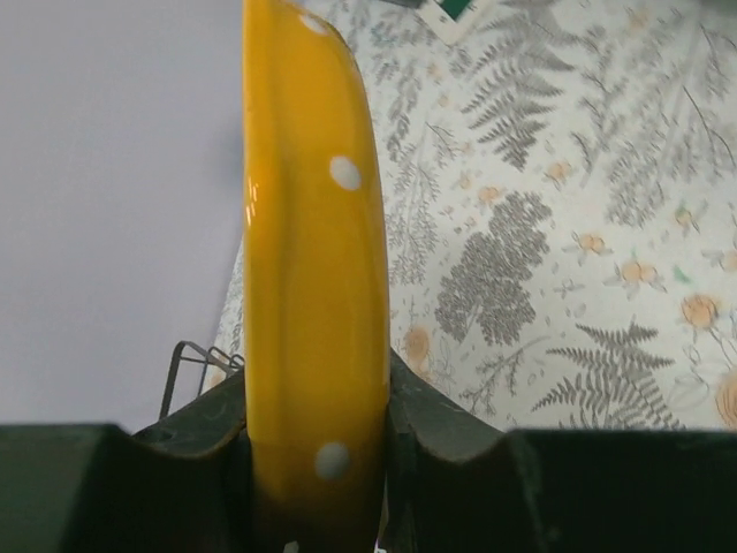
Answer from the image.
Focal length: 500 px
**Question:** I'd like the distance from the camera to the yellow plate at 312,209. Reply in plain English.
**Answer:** 79 mm or so.

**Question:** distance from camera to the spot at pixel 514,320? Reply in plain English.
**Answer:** Close to 383 mm.

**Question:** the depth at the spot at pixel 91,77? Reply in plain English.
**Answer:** 532 mm from the camera.

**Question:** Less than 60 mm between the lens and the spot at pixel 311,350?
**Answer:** no

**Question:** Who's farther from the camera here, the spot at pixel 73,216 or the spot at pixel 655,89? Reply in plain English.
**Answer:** The spot at pixel 73,216 is deeper.

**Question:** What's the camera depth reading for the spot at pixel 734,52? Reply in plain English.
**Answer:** Looks like 310 mm.

